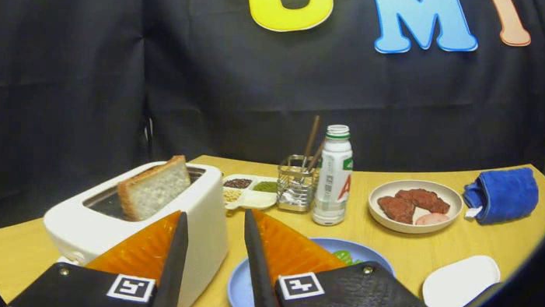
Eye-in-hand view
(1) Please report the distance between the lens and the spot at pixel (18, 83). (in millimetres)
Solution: 433 mm
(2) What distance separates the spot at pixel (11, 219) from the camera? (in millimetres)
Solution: 461 mm
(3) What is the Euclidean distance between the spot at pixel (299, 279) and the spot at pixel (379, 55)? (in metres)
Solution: 0.733 m
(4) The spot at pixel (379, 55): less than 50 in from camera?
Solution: Yes
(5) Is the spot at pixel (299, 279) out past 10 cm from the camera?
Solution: No
